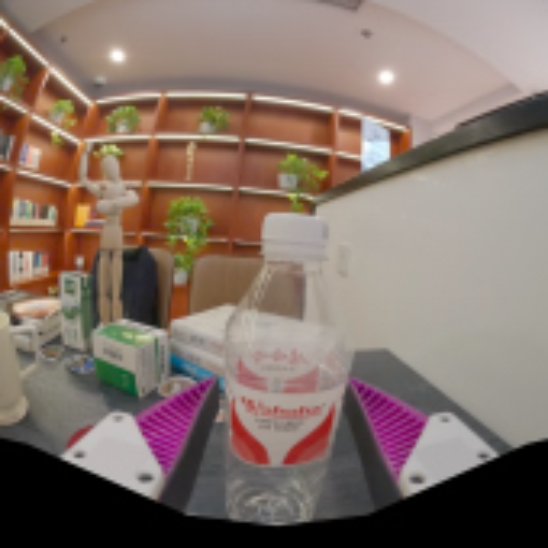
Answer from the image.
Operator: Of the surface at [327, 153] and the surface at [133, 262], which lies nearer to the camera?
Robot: The surface at [133, 262].
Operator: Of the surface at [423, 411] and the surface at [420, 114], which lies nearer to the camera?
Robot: The surface at [423, 411].
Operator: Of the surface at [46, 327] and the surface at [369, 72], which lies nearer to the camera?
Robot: The surface at [46, 327].
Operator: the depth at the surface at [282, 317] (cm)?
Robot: Approximately 11.7 cm.
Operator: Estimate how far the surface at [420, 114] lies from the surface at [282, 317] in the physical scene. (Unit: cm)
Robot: Approximately 289.6 cm.
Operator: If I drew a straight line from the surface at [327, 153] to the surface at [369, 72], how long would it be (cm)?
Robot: Approximately 81.5 cm.
